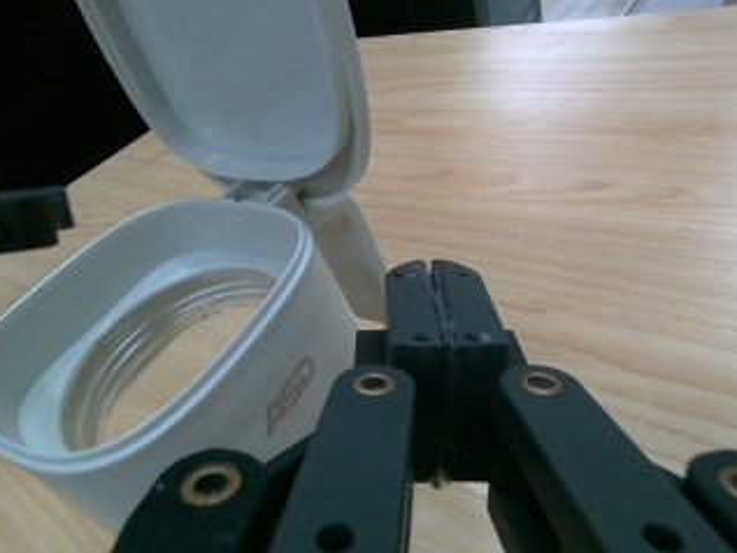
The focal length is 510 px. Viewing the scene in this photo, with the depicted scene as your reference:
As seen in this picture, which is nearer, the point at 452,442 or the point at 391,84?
the point at 452,442

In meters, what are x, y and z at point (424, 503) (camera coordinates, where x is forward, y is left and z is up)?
(0.164, -0.018, -0.074)

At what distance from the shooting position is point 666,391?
166mm

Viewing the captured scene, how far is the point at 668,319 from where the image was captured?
186 mm

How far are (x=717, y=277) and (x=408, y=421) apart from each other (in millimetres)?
186

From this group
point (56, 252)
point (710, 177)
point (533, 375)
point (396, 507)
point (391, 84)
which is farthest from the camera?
point (391, 84)

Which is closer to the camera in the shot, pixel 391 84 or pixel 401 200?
pixel 401 200

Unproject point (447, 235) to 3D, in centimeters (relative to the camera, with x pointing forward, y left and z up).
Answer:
(26.2, -4.1, 2.1)

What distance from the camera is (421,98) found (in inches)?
15.68

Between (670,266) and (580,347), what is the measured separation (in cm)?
5.7

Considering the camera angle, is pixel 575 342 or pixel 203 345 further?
pixel 203 345

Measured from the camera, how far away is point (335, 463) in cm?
5.7

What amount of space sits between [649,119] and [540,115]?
0.219 ft

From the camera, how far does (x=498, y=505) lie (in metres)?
0.075

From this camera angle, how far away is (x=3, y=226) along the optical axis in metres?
0.216

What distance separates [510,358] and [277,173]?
92 millimetres

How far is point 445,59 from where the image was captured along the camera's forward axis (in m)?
0.446

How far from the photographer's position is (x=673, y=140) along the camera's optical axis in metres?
0.266

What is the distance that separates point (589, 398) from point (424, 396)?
2.5 cm

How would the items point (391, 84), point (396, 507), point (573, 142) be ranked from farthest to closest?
point (391, 84) → point (573, 142) → point (396, 507)

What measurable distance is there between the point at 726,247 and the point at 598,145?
103 millimetres

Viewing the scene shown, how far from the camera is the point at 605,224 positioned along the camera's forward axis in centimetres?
23.4

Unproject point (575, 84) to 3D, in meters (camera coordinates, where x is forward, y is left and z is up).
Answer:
(0.343, -0.143, 0.133)
